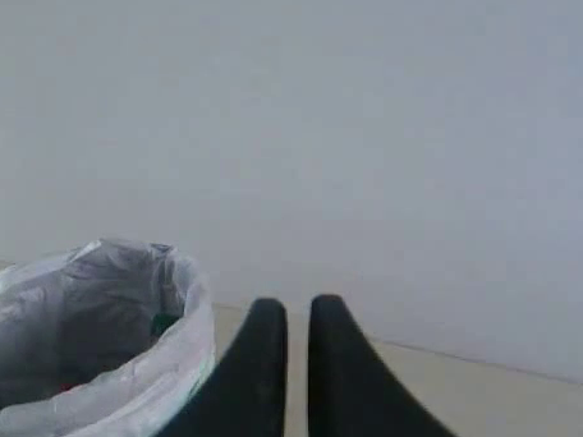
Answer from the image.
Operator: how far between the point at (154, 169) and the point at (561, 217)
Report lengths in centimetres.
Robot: 53.4 centimetres
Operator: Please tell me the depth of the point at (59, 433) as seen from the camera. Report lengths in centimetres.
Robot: 44.9 centimetres
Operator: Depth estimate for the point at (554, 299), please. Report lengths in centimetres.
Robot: 72.7 centimetres
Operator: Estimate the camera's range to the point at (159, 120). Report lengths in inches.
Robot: 33.2 inches
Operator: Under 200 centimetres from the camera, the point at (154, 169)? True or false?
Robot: true
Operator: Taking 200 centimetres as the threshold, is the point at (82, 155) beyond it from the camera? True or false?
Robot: false
